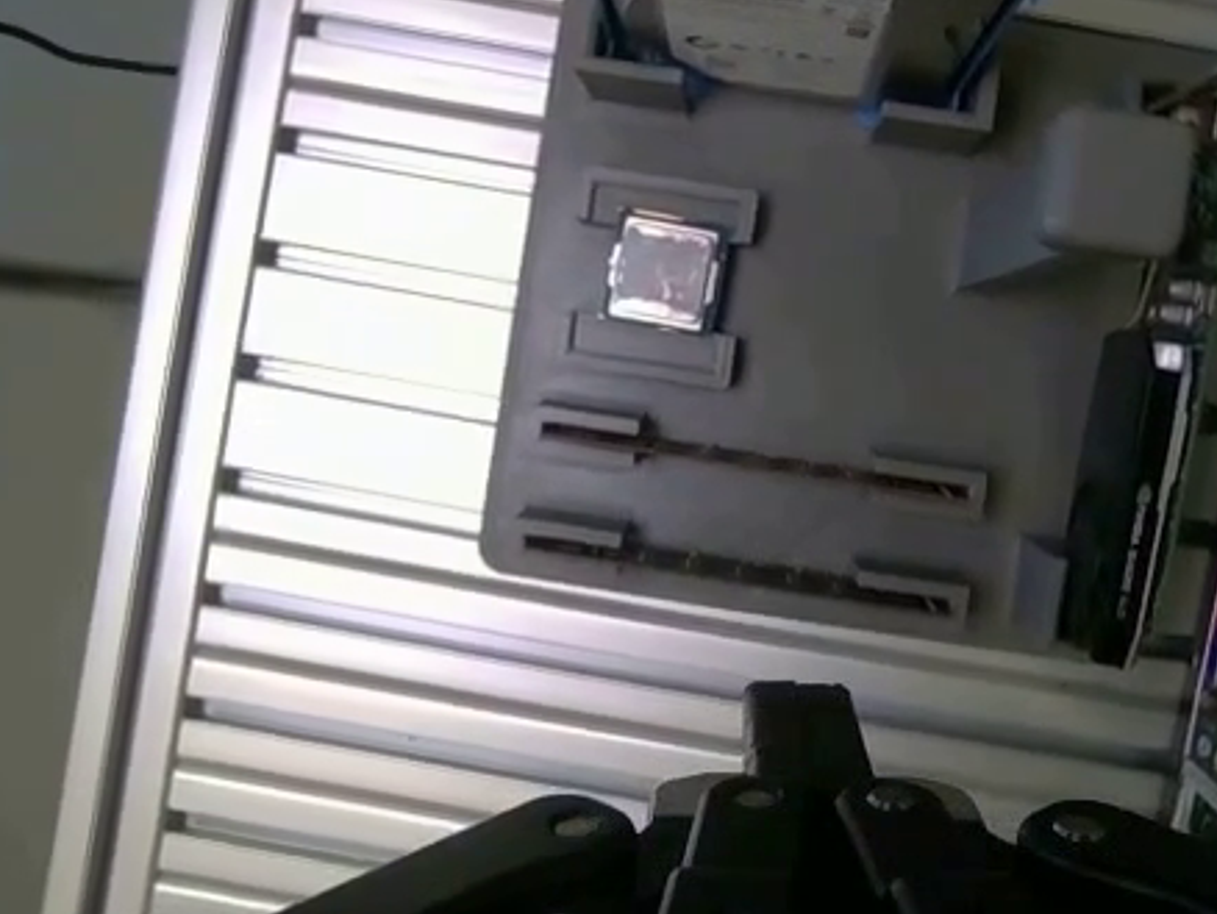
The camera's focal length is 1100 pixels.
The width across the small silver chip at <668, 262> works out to 4 centimetres.
